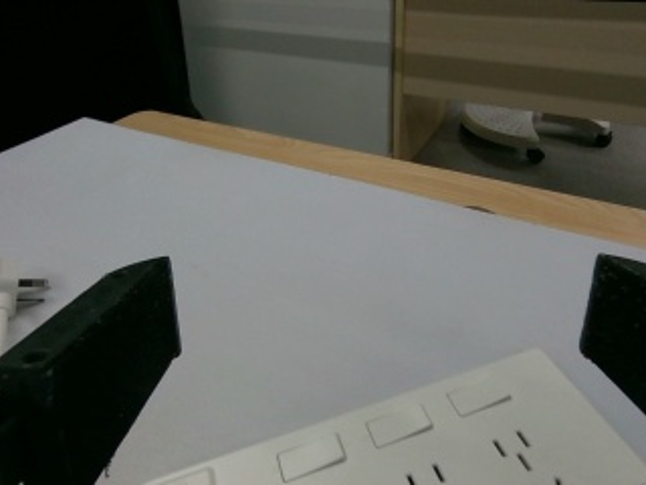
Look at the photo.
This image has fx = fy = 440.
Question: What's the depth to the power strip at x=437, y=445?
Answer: 19.8 centimetres

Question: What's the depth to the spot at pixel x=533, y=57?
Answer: 116.2 centimetres

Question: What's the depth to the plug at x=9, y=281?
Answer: 30.6 centimetres

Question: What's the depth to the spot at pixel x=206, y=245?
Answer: 37.2 centimetres

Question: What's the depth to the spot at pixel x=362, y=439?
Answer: 20.3 centimetres

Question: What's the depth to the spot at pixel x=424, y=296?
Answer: 30.5 centimetres

